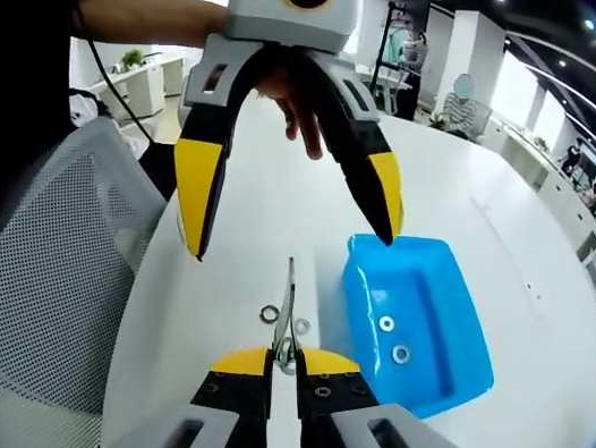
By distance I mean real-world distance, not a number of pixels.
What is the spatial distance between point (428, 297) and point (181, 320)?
26.2 centimetres

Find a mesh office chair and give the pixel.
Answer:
(36, 304)

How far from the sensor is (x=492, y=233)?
13.84 inches

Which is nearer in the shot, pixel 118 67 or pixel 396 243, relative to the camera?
pixel 396 243

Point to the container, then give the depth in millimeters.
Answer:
(456, 349), 176 millimeters

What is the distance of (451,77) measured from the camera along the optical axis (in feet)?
9.108

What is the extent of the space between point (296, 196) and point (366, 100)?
0.214 meters

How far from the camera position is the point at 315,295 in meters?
0.231

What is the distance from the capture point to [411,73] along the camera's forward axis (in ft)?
4.966

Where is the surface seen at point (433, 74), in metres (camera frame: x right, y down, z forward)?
(2.355, -2.627, 3.066)

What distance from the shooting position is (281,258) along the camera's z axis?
260 millimetres

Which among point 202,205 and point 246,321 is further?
point 246,321

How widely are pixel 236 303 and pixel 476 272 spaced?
329 mm

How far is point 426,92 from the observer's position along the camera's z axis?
130.01 inches

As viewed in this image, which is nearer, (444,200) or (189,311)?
(189,311)

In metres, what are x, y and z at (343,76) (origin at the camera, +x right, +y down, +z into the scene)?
(0.030, -0.095, 0.132)

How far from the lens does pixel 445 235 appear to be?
324mm

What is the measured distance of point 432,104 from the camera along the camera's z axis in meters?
3.170

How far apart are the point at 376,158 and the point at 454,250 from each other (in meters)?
0.276
